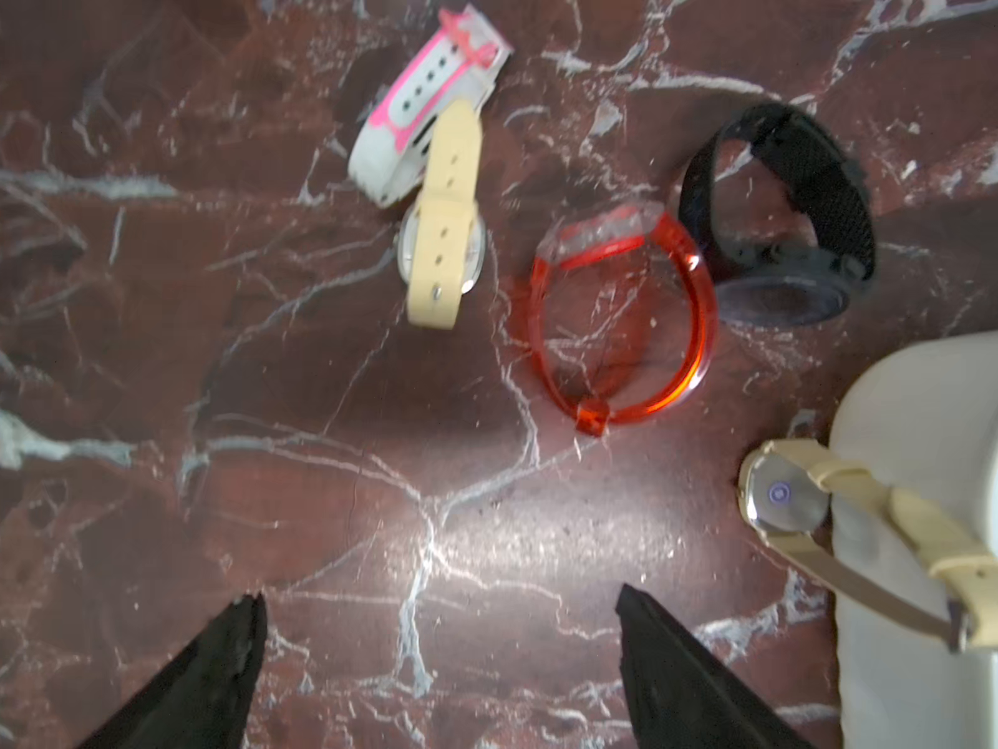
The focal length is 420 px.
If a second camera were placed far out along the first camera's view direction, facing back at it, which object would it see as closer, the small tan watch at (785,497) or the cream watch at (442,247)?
The small tan watch.

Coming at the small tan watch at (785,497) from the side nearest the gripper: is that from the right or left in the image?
Left.

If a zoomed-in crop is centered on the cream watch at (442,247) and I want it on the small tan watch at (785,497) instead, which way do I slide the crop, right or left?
Right.

